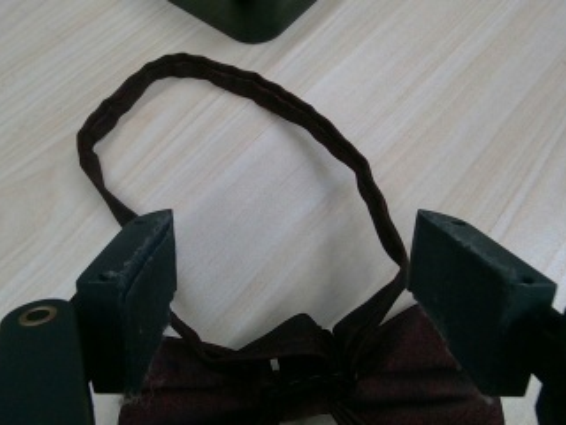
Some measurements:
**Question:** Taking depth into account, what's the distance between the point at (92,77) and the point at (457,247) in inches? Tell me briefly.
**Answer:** Best guess: 7.6 inches.

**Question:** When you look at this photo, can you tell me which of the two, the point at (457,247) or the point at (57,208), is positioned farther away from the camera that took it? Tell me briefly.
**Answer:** It would be the point at (57,208).

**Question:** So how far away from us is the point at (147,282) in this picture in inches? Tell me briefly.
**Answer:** Somewhere near 3.2 inches.

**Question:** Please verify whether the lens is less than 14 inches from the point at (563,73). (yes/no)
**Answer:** Yes.

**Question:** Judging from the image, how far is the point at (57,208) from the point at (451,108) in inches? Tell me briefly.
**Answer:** 7.4 inches or so.

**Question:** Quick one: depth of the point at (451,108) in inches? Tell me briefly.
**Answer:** About 7.3 inches.

